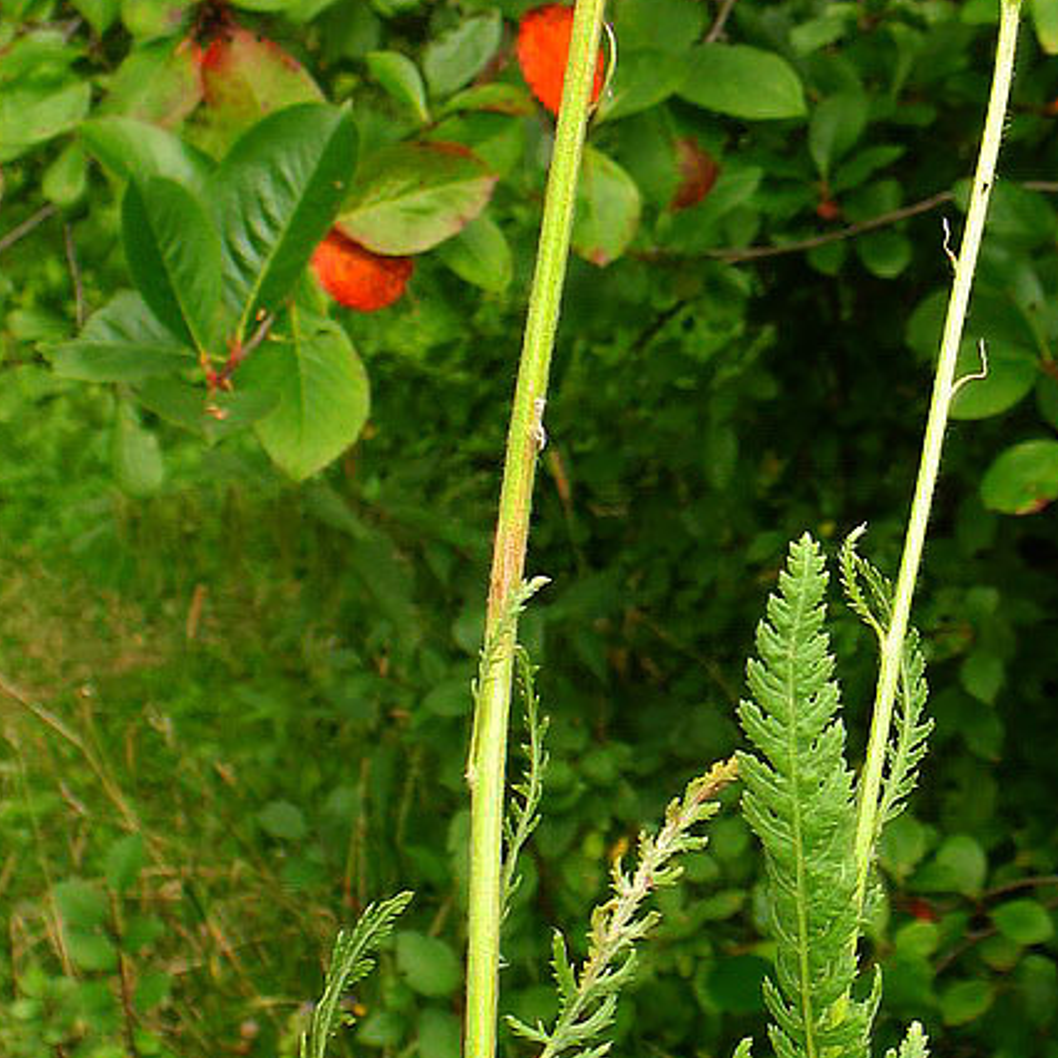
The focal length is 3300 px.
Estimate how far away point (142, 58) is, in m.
1.029
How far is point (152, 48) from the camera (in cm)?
104.3
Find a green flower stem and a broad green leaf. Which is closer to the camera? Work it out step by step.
Green flower stem: pixel (545, 341), depth: about 59.9 cm
Broad green leaf: pixel (276, 202), depth: about 84.3 cm
Comparison: 59.9 < 84.3
Closer to the camera: green flower stem
